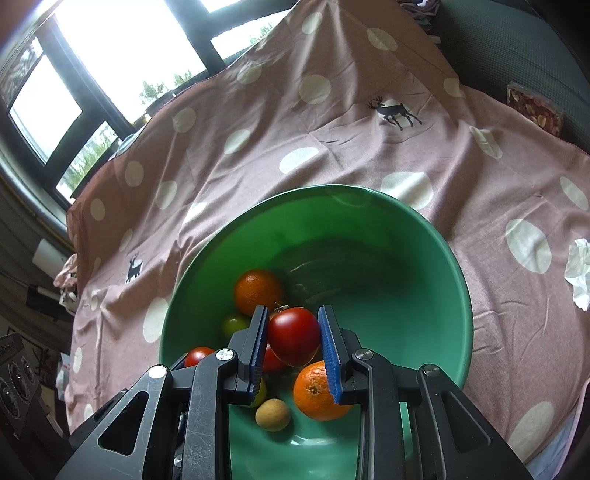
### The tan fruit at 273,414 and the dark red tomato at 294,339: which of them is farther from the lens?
the tan fruit

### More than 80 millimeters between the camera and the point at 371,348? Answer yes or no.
yes

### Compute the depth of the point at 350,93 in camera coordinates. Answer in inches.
approximately 14 inches

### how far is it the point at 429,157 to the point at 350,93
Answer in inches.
approximately 8 inches

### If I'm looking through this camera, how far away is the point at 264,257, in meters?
approximately 0.22 meters

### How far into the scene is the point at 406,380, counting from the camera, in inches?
approximately 3 inches

